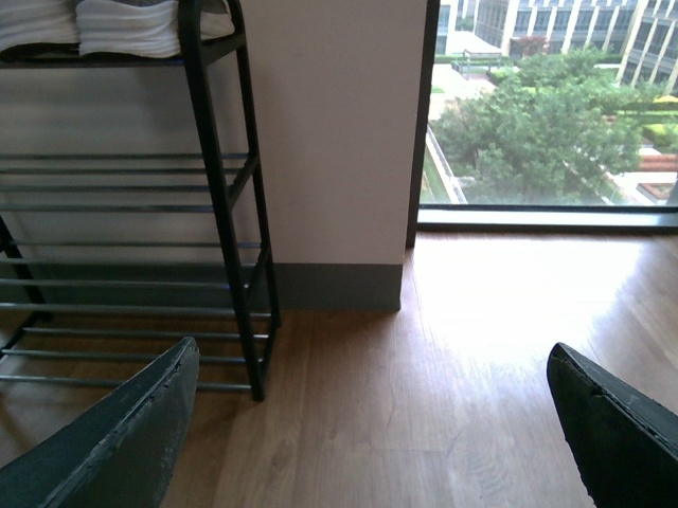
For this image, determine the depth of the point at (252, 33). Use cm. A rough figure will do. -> 56
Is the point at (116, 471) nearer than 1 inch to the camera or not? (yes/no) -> no
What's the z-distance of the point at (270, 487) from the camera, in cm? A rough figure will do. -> 59
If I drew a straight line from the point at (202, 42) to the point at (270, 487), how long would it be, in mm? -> 578
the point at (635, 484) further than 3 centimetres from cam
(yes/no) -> yes
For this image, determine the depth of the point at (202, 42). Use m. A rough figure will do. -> 0.46
